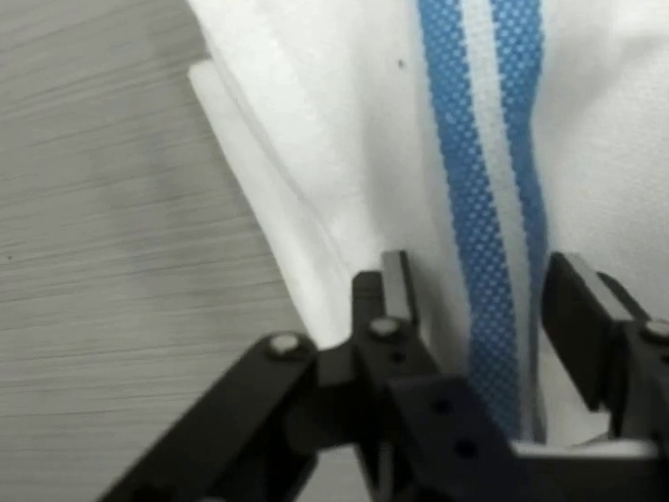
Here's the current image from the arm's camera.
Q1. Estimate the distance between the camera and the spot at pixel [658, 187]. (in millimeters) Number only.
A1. 147

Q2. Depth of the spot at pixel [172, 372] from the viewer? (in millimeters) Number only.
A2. 262

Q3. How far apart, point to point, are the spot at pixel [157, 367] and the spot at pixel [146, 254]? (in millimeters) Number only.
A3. 51

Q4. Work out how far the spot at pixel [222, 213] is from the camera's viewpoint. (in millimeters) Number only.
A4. 220

